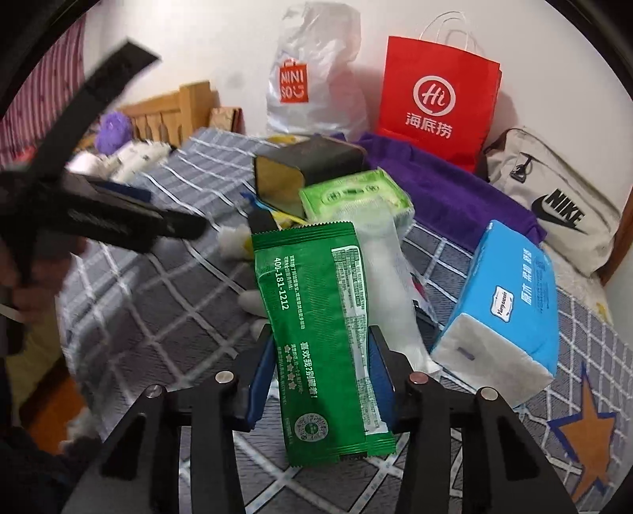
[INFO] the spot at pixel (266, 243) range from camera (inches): 5
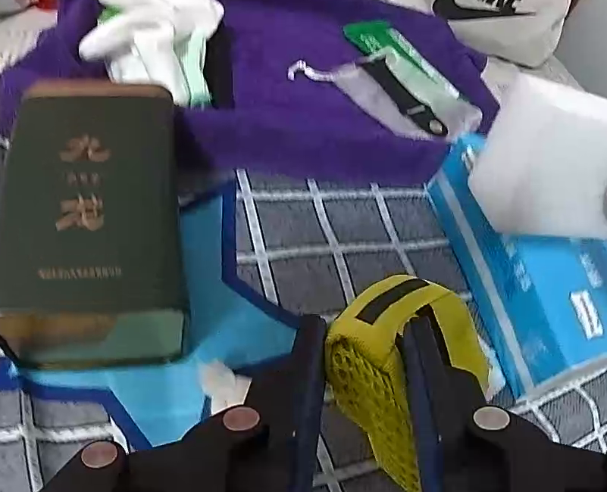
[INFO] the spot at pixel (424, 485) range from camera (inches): 3
